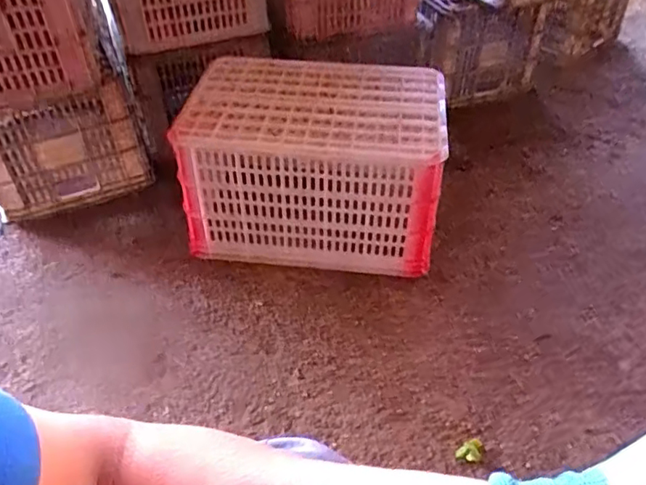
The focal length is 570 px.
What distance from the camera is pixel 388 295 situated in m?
1.136

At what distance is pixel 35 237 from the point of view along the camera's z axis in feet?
4.031

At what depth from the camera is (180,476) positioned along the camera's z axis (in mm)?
290

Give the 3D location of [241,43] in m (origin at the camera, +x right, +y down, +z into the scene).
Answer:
(-0.199, -0.485, 1.393)

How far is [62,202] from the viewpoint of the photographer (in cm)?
128.5

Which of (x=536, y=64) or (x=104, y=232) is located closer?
(x=104, y=232)

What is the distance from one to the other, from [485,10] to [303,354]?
1023 millimetres

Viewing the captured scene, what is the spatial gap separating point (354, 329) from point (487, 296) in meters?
0.286

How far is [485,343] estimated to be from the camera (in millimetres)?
1052

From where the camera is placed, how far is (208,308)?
1106 millimetres

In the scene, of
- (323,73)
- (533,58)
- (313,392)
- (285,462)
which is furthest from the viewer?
(533,58)

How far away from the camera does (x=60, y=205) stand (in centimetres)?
128.9

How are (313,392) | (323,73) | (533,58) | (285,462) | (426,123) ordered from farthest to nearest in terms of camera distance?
(533,58) > (323,73) > (426,123) > (313,392) > (285,462)

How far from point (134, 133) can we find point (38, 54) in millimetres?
276

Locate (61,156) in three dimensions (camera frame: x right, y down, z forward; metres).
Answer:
(-0.582, -0.191, 1.272)

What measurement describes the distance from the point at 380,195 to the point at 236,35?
1.973 ft

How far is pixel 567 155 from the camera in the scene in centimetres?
150.6

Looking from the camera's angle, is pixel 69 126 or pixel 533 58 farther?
pixel 533 58

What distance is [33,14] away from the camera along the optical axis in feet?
3.394

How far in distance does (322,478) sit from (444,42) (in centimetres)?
139.9

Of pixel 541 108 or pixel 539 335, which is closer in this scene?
pixel 539 335

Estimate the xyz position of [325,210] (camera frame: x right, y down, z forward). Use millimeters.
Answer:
(5, -62, 1105)

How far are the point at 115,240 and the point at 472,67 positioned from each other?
1058 millimetres
